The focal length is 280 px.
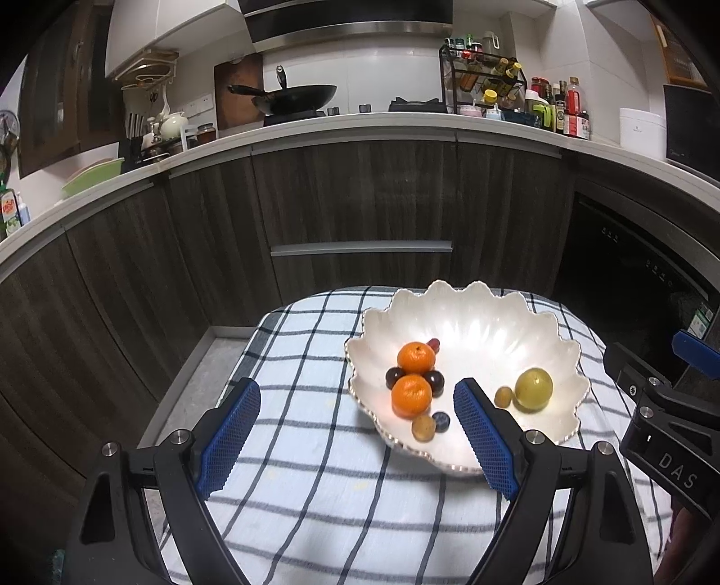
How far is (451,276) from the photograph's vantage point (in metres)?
0.868

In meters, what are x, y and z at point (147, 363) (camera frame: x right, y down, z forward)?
(-0.691, 0.187, 0.707)

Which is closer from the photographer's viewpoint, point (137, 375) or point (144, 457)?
point (144, 457)

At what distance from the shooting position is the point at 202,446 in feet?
0.211

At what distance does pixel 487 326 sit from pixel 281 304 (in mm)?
788

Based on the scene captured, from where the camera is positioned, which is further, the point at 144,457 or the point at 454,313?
the point at 454,313

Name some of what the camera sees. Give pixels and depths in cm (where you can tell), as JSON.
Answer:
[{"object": "wok", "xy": [293, 96], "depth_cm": 72.5}, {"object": "metal handle", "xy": [360, 248], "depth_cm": 84.0}, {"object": "spice rack", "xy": [483, 77]}, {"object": "white scalloped bowl", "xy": [477, 324], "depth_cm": 37.4}, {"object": "blue-checked cloth", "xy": [315, 473], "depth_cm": 24.0}, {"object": "yellow-green round fruit", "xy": [533, 386], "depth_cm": 24.7}]

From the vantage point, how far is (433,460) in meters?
0.189

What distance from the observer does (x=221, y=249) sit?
0.881 m

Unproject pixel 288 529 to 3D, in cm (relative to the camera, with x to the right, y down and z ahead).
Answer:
(-6.3, 20.5, 18.8)

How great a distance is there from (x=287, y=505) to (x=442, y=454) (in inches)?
6.33

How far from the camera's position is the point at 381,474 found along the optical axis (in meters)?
0.237

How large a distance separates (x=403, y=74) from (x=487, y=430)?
1367mm

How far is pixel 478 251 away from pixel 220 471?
88.7 cm

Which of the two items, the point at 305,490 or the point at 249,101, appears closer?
the point at 305,490

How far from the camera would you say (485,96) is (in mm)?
745

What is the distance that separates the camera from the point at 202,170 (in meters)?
0.712

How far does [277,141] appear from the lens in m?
0.663
